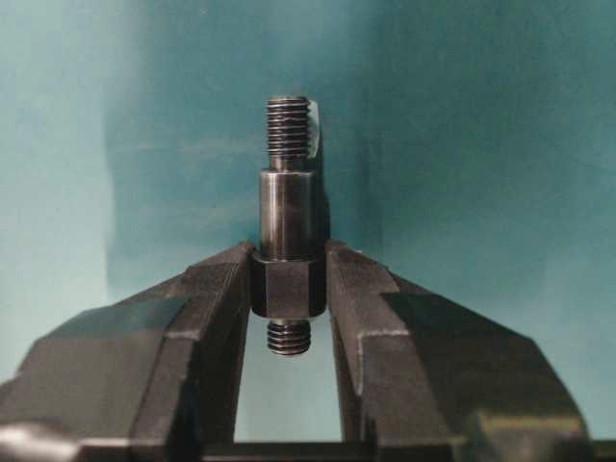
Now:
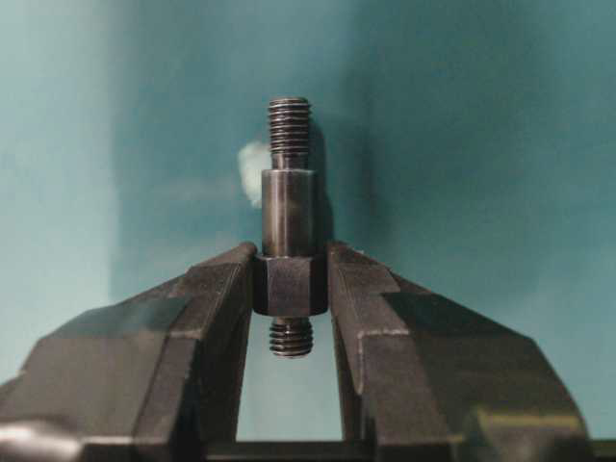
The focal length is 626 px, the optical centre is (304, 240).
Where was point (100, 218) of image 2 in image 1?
[110, 165]
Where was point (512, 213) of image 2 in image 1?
[556, 167]
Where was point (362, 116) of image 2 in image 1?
[399, 58]
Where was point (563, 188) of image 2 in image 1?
[613, 141]
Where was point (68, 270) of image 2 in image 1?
[76, 222]
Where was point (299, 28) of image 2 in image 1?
out of view
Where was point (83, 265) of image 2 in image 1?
[91, 216]
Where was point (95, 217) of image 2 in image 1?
[104, 164]
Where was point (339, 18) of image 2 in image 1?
out of view
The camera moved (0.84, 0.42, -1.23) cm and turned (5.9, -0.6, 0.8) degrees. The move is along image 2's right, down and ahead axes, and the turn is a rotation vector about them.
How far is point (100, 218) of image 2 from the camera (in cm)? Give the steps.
Same point in image 1: (110, 165)
Lens distortion: small
With the camera's turn undone = (110, 165) rotated by (-5.9, 0.6, -0.8) degrees = (118, 233)
Shift in x = 118 − 100 = 18 px
Pixels from centre = 118 − 304 = -186 px
Depth = (focal length × move right − pixels from centre × move ahead) / shift = (626 × 0.84 − (-186) × (-1.23)) / 18 = (525.84 − 228.78) / 18 = 297.06 / 18 = 16.5 cm
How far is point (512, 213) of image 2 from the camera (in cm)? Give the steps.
Same point in image 1: (556, 167)
Lens distortion: small
With the camera's turn undone = (556, 167) rotated by (-5.9, 0.6, -0.8) degrees = (561, 228)
Shift in x = 561 − 512 = 49 px
Pixels from centre = 561 − 304 = 257 px
Depth = (focal length × move right − pixels from centre × move ahead) / shift = (626 × 0.84 − 257 × (-1.23)) / 49 = (525.84 − (-316.11)) / 49 = 841.95 / 49 = 17.2 cm
